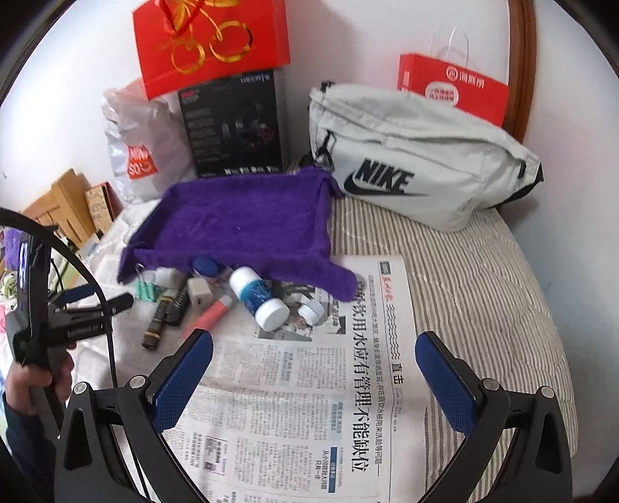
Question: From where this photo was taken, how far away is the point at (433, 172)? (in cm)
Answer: ~29.2 cm

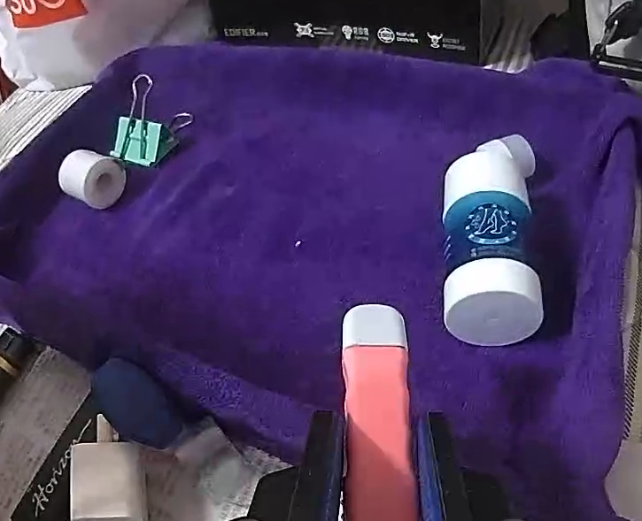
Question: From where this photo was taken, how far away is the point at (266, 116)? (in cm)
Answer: ~32.5 cm

